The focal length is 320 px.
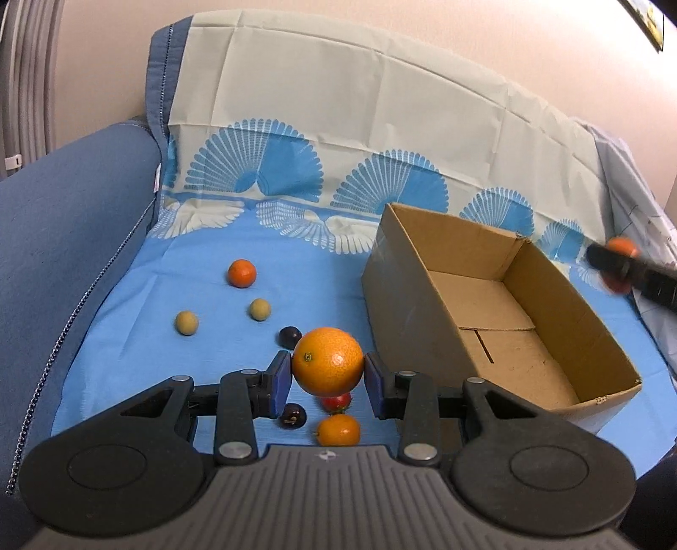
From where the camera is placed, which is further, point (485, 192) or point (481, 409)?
point (485, 192)

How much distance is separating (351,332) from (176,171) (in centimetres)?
45.0

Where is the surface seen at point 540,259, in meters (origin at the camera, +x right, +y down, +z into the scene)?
(0.357, -0.039, 0.448)

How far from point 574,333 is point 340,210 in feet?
1.641

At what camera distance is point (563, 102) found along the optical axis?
2.311 feet

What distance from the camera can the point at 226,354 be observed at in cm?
33.0

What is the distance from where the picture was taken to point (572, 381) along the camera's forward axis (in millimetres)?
345

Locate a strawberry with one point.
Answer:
(337, 402)

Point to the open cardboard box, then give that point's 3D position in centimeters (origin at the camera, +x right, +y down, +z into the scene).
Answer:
[499,322], at (26.5, 6.1, 43.9)

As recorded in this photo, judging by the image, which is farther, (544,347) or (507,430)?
(544,347)

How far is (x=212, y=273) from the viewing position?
16.90 inches

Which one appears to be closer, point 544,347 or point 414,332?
point 414,332

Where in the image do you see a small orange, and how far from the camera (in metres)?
(339, 430), 0.257 metres

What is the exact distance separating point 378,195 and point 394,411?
0.598 meters

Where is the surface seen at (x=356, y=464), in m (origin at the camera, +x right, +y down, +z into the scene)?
(0.005, 0.037, 0.057)

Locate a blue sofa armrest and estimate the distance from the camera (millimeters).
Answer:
(64,237), 241 millimeters

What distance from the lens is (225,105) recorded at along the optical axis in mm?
503

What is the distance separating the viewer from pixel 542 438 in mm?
54

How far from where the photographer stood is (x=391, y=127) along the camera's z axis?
583mm

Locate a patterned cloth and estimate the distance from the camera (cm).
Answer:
(339, 140), 57.9 cm

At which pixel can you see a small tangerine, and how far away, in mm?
(241, 273), 412 mm

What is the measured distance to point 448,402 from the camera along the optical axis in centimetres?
9.1

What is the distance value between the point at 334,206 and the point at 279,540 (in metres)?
0.635
